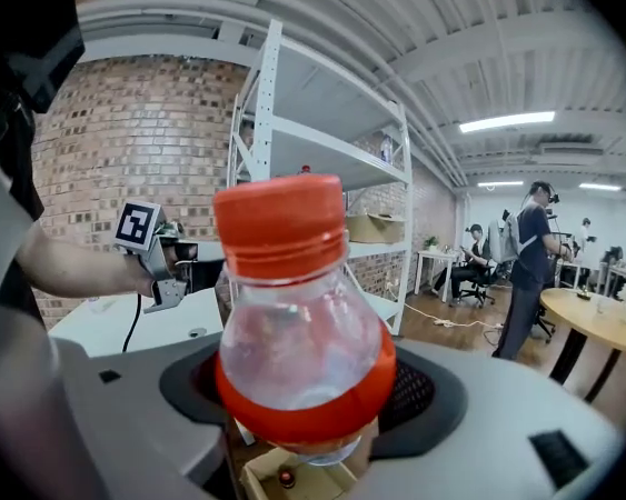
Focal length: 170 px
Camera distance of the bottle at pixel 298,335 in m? 0.07
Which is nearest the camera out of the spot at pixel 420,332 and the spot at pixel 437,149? spot at pixel 420,332
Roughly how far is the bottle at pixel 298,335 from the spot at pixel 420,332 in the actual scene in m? 2.15
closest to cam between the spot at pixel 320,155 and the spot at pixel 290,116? spot at pixel 320,155
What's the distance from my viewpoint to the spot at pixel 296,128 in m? 0.47
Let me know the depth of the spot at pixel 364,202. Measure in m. 1.68
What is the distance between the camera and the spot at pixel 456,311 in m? 1.93
